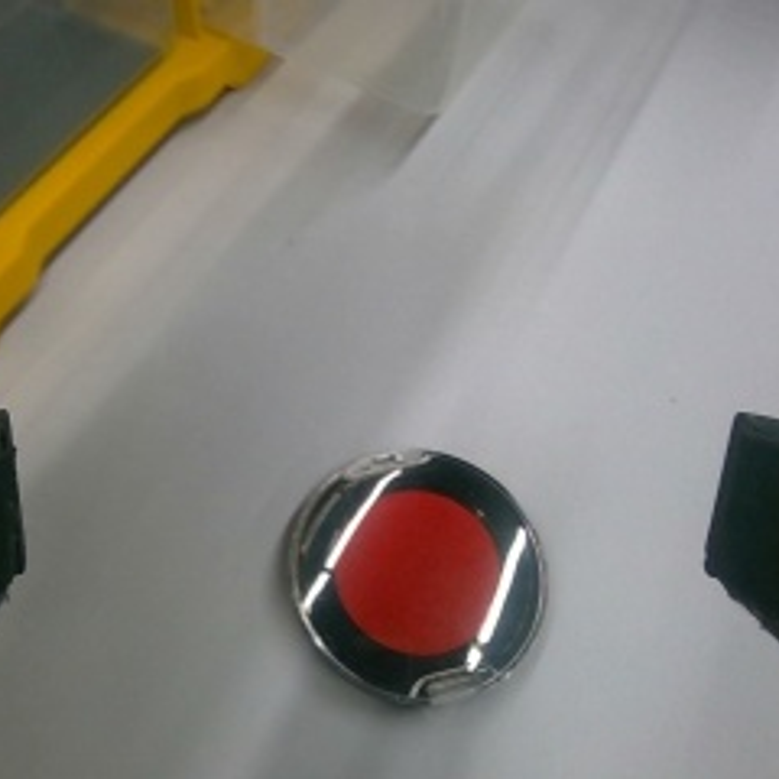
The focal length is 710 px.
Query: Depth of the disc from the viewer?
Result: 17.4 centimeters
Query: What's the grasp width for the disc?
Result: 6.3 centimeters
